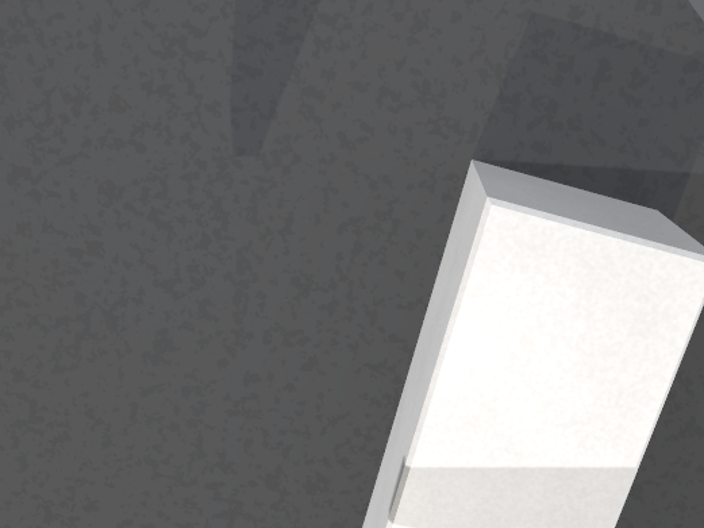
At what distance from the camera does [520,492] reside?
0.12 m

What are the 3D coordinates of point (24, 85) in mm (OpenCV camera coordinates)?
(-56, -31, 144)

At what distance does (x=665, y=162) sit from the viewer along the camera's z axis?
13.9cm

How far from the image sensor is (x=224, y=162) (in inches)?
5.71

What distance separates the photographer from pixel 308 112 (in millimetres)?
141

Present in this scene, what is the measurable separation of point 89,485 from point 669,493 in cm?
11.7

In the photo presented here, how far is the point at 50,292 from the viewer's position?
15.5cm

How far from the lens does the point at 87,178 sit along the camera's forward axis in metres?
0.15

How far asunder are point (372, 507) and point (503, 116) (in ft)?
0.26

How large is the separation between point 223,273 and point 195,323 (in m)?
0.01

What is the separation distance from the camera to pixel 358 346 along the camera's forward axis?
0.15m

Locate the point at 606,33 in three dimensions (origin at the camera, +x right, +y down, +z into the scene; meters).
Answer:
(0.043, -0.039, 0.133)

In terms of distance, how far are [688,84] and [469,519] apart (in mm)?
82

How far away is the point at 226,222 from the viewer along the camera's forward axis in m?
0.15
